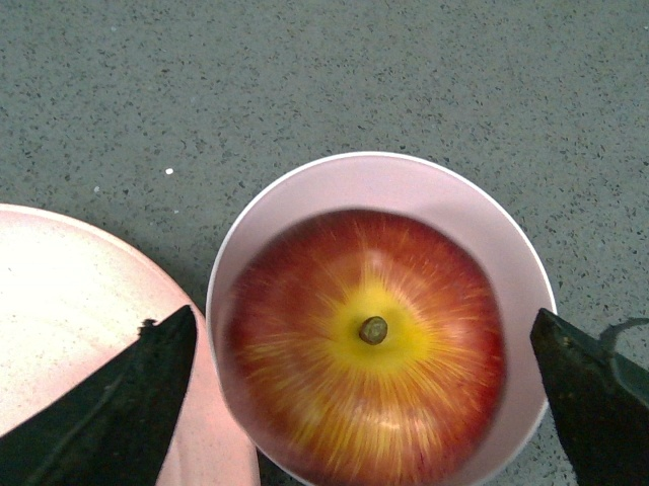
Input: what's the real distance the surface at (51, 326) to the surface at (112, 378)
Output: Roughly 0.101 m.
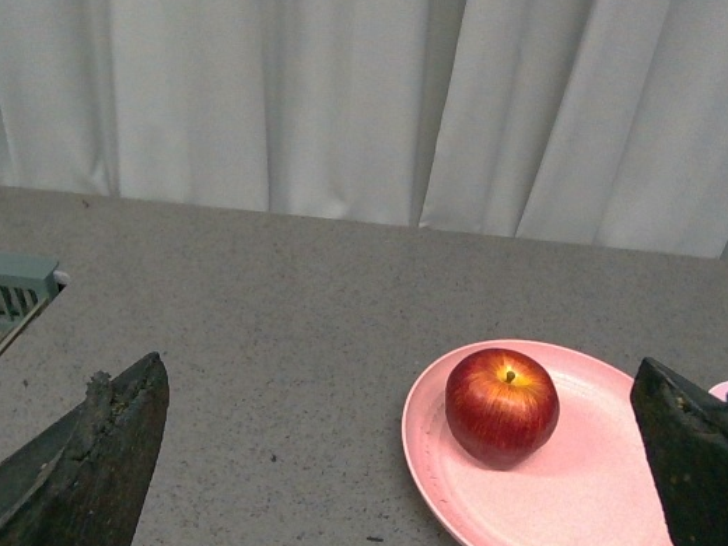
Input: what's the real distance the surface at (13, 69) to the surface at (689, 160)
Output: Roughly 0.819 m.
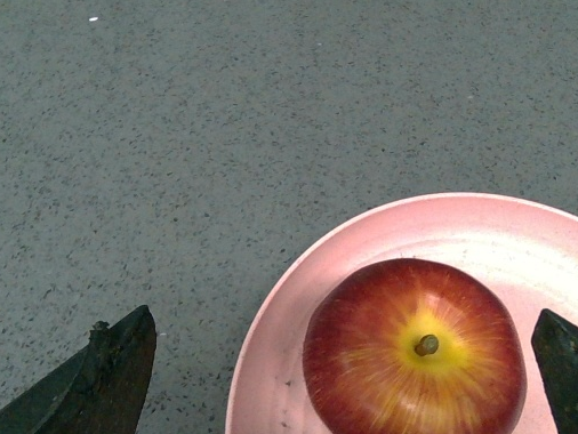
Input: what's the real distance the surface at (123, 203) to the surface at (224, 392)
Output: Roughly 0.129 m.
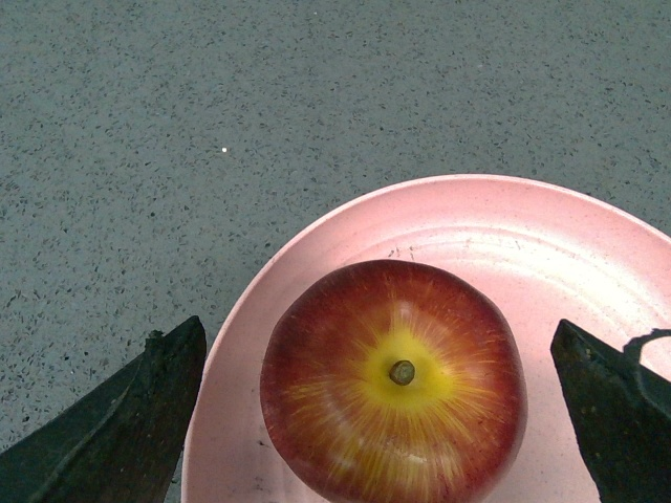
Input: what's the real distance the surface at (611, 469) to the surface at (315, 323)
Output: Roughly 0.070 m.
